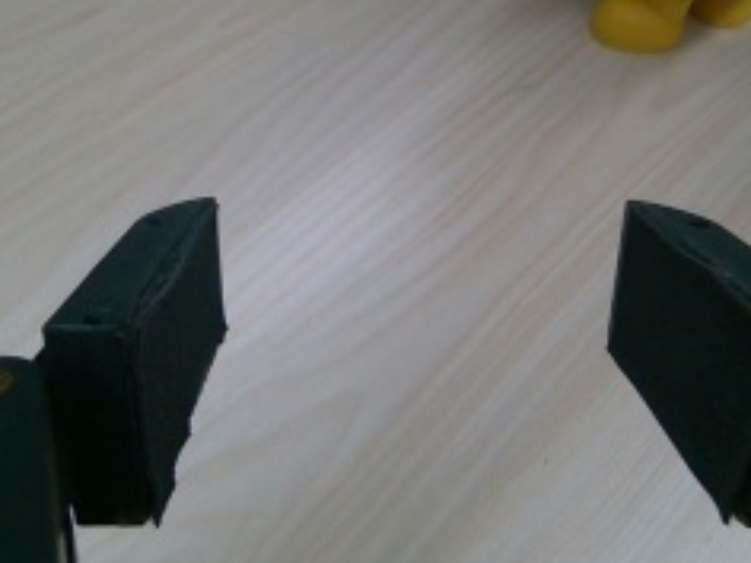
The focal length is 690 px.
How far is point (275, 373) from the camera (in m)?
0.252
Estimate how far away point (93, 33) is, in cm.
35.3
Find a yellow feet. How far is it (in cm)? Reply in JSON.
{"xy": [644, 11], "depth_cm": 34.2}
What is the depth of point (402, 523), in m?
0.224
